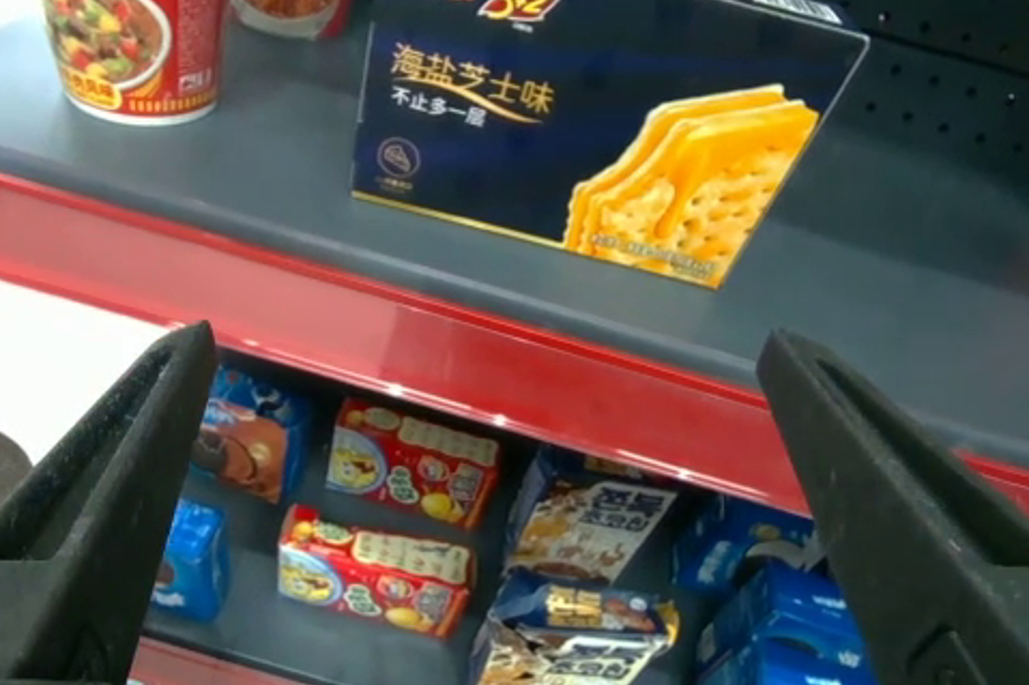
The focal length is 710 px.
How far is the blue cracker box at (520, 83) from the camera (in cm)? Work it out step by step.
Physical size ~ 14.9 cm
Edge pixels: (367, 46), (799, 152)
Size in the image = sqrt((799 - 367)**2 + (152 - 46)**2) = 445 px
Depth = focal length * physical size / size in the image = 710 * 14.9 / 445 = 23.8 cm
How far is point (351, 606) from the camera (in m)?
0.54
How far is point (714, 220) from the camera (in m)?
0.26
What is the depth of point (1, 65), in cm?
29.1
